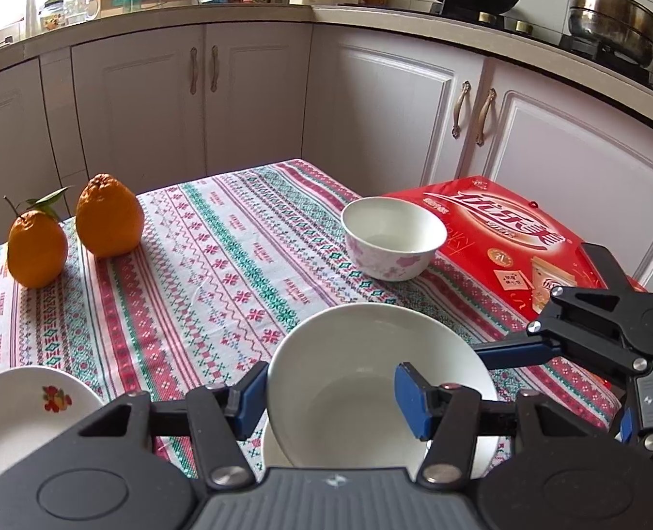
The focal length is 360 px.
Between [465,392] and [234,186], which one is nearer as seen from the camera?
[465,392]

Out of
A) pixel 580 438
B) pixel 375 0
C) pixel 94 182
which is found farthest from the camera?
pixel 375 0

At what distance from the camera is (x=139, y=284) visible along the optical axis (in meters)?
0.335

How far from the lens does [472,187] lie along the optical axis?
24.80 inches

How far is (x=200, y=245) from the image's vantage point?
39.7 cm

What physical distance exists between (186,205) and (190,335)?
23.2cm

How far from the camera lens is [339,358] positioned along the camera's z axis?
0.173 m

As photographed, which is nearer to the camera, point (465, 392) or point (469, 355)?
point (465, 392)

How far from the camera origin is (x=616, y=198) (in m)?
0.542

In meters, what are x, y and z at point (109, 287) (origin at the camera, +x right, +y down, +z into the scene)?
(-0.226, 0.020, 0.326)

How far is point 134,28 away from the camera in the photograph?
26.67 inches

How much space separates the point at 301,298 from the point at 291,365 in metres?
0.194

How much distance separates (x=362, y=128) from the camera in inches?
40.86

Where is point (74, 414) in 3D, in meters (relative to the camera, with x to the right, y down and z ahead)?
(-0.177, 0.101, 0.191)

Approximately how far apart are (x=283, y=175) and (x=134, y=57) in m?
0.641

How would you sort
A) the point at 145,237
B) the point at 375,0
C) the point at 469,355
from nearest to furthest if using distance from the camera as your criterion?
the point at 469,355
the point at 145,237
the point at 375,0

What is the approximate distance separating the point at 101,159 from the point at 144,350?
32.98 inches

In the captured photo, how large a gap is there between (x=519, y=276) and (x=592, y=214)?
1.180 feet

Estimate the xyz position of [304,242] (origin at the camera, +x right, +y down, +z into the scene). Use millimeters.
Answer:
(-25, -26, 419)

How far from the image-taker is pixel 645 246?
516mm

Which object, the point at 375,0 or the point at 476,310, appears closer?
the point at 476,310

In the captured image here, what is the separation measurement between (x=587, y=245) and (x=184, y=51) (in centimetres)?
107.2

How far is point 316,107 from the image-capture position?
3.847 ft
